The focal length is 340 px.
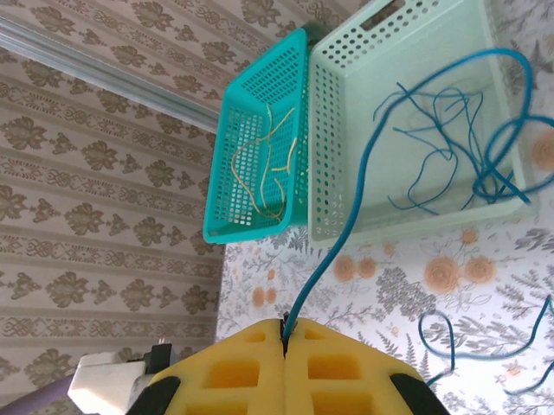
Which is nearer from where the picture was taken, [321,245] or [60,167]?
[321,245]

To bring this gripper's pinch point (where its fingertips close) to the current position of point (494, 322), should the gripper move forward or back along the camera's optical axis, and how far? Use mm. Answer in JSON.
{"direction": "forward", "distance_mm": 247}

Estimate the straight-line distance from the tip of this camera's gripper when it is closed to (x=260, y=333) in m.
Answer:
0.01

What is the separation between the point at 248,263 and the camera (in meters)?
0.71

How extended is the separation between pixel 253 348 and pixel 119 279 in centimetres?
73.0

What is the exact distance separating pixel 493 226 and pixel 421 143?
14.5cm

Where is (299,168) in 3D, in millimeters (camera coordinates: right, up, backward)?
(30, 59, -513)

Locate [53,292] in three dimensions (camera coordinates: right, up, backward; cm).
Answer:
(-42.9, -16.2, -63.4)

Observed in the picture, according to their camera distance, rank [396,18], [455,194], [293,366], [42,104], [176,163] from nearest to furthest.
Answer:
[293,366], [455,194], [396,18], [42,104], [176,163]

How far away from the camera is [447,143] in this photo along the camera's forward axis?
0.42 meters

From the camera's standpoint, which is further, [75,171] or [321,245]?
[75,171]

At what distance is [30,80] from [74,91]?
0.07 m

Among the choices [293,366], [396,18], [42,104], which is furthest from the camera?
[42,104]

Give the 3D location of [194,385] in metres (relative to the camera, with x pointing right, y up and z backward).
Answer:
(-0.015, -0.032, -0.061)

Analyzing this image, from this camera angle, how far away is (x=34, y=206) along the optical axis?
0.64 meters

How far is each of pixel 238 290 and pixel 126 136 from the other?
0.43 meters

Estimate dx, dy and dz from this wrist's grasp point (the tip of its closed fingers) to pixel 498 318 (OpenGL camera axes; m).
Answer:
(0.221, -0.077, -0.246)

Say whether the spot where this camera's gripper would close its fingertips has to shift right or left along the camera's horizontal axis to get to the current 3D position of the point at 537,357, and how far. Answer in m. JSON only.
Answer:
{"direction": "right", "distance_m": 0.237}

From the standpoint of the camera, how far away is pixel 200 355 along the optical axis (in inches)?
2.79

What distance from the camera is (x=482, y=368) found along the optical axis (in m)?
0.34

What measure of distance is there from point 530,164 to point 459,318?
0.18 metres

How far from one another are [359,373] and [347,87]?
1.903 feet

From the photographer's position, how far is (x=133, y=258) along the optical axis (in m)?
0.74

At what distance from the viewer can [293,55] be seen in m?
0.61

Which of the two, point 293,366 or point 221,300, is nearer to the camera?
point 293,366

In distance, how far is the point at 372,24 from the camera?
0.50 meters

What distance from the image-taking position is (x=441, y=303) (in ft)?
1.27
